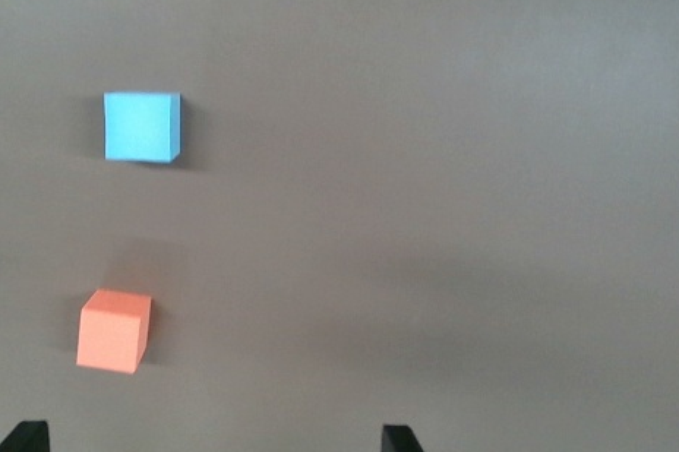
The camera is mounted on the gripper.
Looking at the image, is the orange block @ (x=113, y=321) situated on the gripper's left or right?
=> Left
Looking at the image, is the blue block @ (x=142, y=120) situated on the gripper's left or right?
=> Left
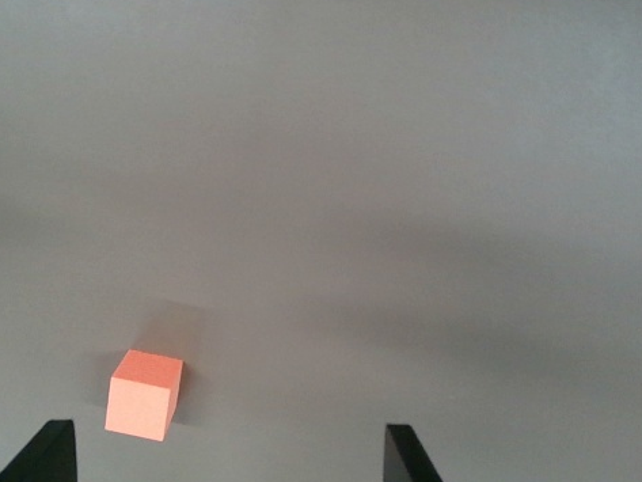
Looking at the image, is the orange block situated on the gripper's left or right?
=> Left
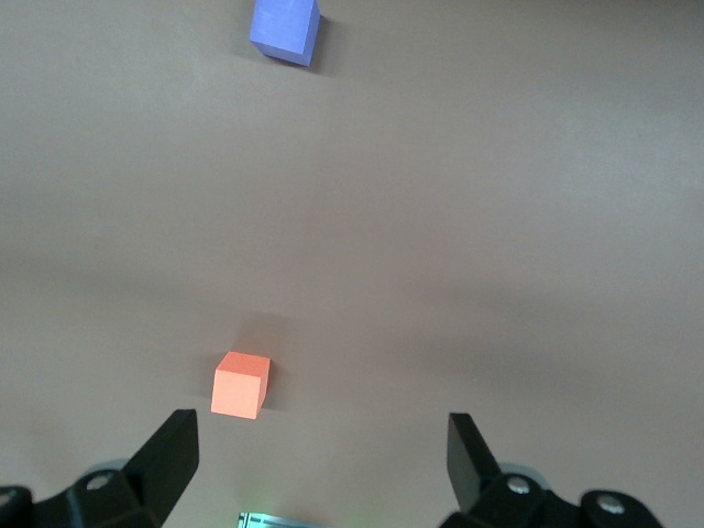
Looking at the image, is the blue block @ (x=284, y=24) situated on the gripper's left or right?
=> Left
